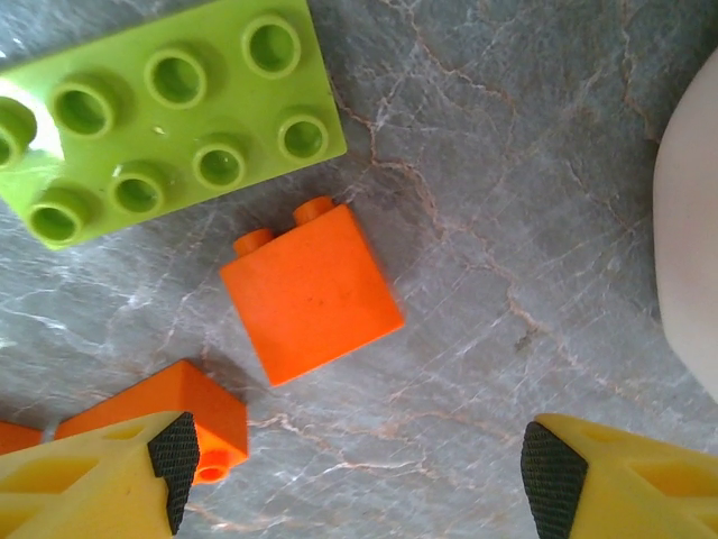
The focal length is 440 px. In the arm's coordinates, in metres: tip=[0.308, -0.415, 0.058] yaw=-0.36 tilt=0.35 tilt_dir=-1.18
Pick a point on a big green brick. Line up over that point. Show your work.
Big green brick: at (168, 112)
Where the gripper would land: (323, 301)
Offset right in the picture: about -0.024 m
Offset up in the picture: about 0.059 m
Picture right, in the arm's axes = (cos(yaw), sin(yaw)) = (cos(-0.36), sin(-0.36)) = (0.936, -0.352)
Picture up, in the arm's axes = (-sin(yaw), cos(yaw)) = (0.352, 0.936)
Move = offset right * picture right + offset up * picture up = -0.024 * (0.936, -0.352) + 0.059 * (0.352, 0.936) = (-0.002, 0.064) m
New position = tip + move = (0.308, -0.415) + (-0.002, 0.064) = (0.306, -0.351) m
Length of the move = sqrt((-0.002)^2 + 0.064^2) = 0.064 m
Lined up before the move (within 0.02 m)? 0.064 >= 0.02, so no
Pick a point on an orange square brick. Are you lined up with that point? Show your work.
Orange square brick: at (311, 289)
Where the gripper would land: (323, 301)
Offset right in the picture: about -0.005 m
Offset up in the picture: about 0.024 m
Picture right, in the arm's axes = (cos(yaw), sin(yaw)) = (cos(-0.36), sin(-0.36)) = (0.936, -0.352)
Picture up, in the arm's axes = (-sin(yaw), cos(yaw)) = (0.352, 0.936)
Move = offset right * picture right + offset up * picture up = -0.005 * (0.936, -0.352) + 0.024 * (0.352, 0.936) = (0.004, 0.024) m
New position = tip + move = (0.308, -0.415) + (0.004, 0.024) = (0.312, -0.391) m
Length of the move = sqrt(0.004^2 + 0.024^2) = 0.024 m
Lined up (within 0.02 m)? 0.024 >= 0.02, so no
